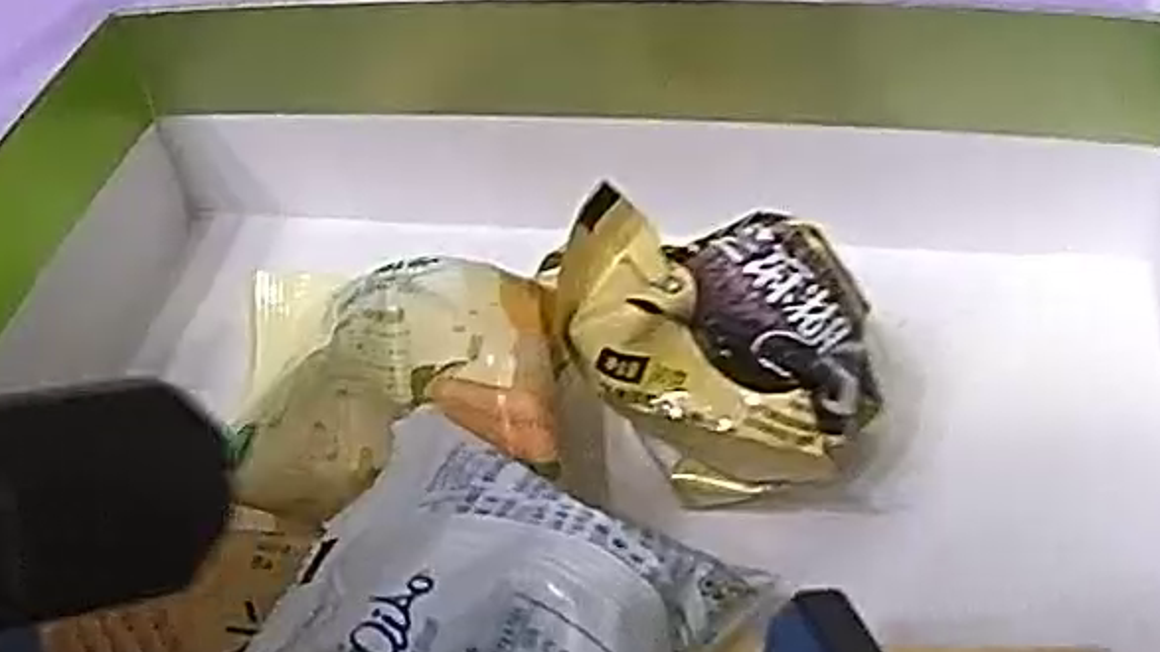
Tracing a straight line with your finger from the gold-brown wrapper toward the yellow-green packet at <394, 370>, do you move left or right?
(A) right
(B) left
B

Suppose a pointer is wrongly resting on the gold-brown wrapper instead of the yellow-green packet at <394, 370>. To fix it, should it slide left or right in the picture?
(A) left
(B) right
A

